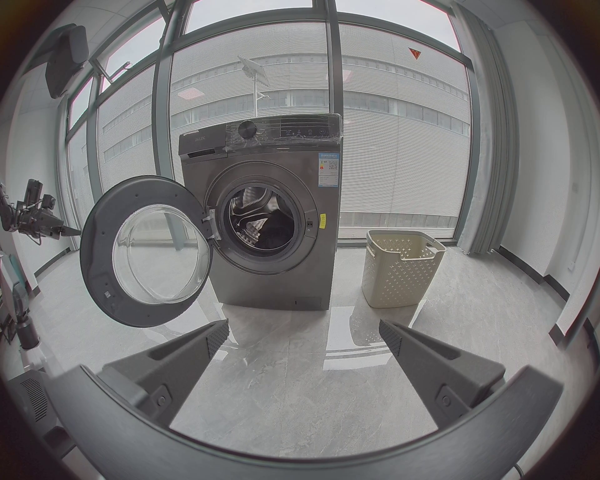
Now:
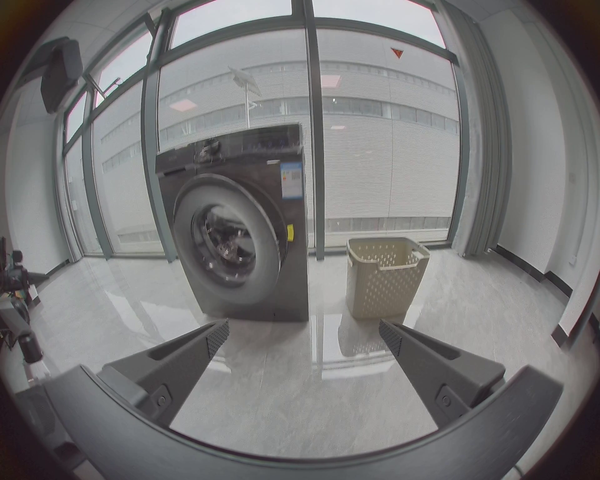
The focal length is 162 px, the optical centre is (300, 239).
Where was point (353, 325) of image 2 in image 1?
[370, 314]
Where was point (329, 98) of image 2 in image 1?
[349, 92]
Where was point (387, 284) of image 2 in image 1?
[405, 274]
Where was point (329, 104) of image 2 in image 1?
[349, 98]
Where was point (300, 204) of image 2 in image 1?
[335, 194]
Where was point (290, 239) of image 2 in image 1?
[321, 227]
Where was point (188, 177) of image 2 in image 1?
[218, 160]
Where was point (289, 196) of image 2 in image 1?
[325, 185]
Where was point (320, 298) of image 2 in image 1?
[337, 288]
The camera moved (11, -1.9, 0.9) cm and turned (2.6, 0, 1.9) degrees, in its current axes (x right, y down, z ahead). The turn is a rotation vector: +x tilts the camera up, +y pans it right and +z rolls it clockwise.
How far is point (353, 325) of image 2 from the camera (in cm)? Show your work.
Same point in image 1: (370, 314)
Lens distortion: too large to triangulate
Estimated depth ≈ 71.0 cm
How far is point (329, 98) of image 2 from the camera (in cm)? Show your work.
Same point in image 1: (349, 92)
Lens distortion: too large to triangulate
Estimated depth ≈ 92.4 cm
